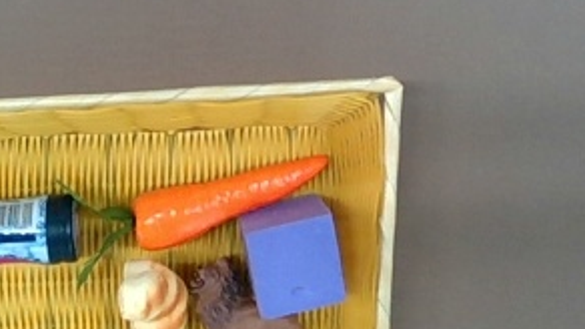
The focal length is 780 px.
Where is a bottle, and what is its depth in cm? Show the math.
Pixel: (19, 229)
Endpoints: (15, 199), (18, 261)
Size in the image = √((18 − 15)² + (261 − 199)²) = 62 px
Physical size ≈ 4.1 cm
Distance from the camera = focal length × physical size ÷ size in the image = 780 × 4.1 ÷ 62 = 51.6 cm
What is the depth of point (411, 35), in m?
0.546
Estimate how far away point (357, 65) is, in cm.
54.9
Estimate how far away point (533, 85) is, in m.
0.557
